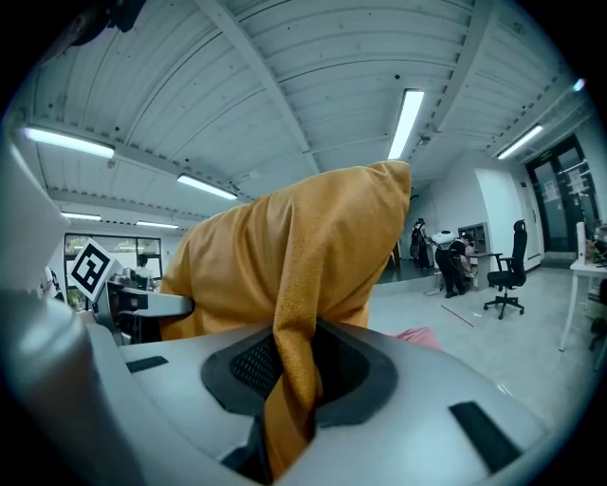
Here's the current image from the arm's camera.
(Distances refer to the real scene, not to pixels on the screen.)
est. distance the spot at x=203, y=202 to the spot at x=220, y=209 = 60 cm
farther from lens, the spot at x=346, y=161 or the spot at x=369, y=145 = the spot at x=346, y=161
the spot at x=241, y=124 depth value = 137 cm
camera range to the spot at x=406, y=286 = 288 cm
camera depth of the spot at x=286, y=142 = 185 cm
